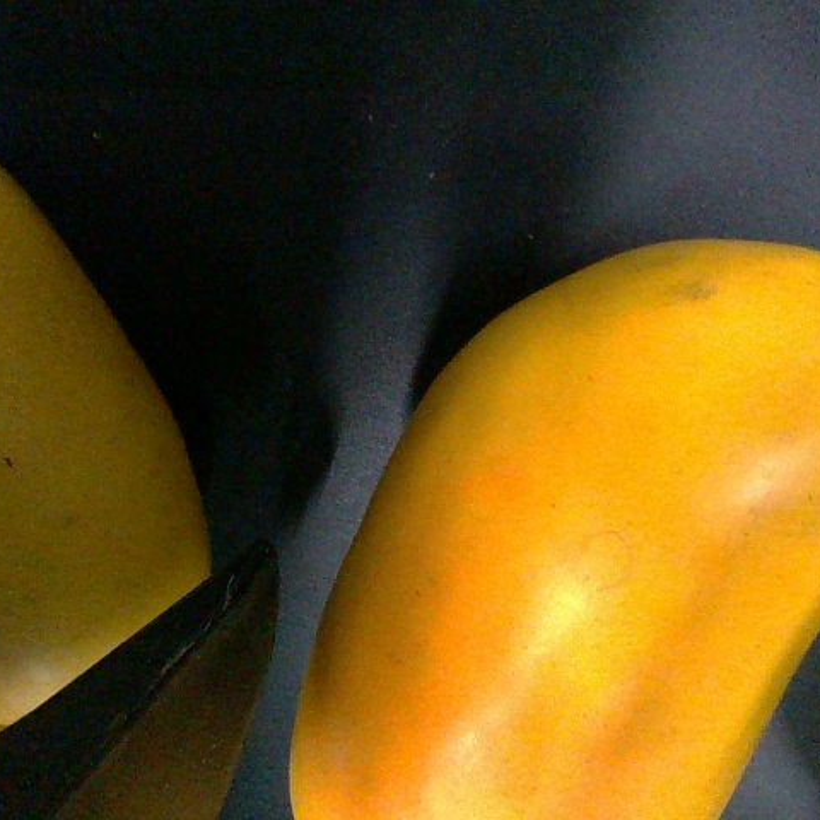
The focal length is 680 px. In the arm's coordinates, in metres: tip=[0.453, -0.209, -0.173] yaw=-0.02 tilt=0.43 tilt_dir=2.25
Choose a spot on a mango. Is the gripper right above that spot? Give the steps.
Mango: pixel (638, 547)
Where the gripper would land: (553, 570)
Error right in the image: about 0.014 m
Error up in the image: about 0.015 m
Image right, in the arm's axes = (cos(yaw), sin(yaw)) = (cos(-0.02), sin(-0.02)) = (1.000, -0.020)
Image up, in the arm's axes = (-sin(yaw), cos(yaw)) = (0.020, 1.000)
Move = error right * image right + error up * image up = 0.014 * (1.000, -0.020) + 0.015 * (0.020, 1.000) = (0.014, 0.015) m
Goal = tip + move = (0.453, -0.209) + (0.014, 0.015) = (0.467, -0.194) m
Distance to move = sqrt(0.014^2 + 0.015^2) = 0.021 m
Lined up (within 0.02 m)? 0.021 >= 0.02, so no
